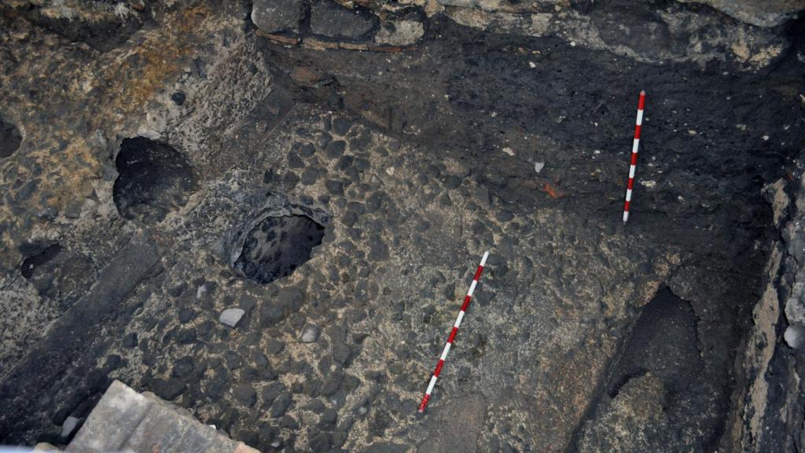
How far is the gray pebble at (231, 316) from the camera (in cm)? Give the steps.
Opposite edges: (219, 315), (243, 315)
Actual span ≈ 11.1 cm
Span in the image = 243 - 219 = 24 px
Focal length ≈ 750 px
Depth = focal length × actual span / span in the image = 750 × 11.1 / 24 = 346.9 cm
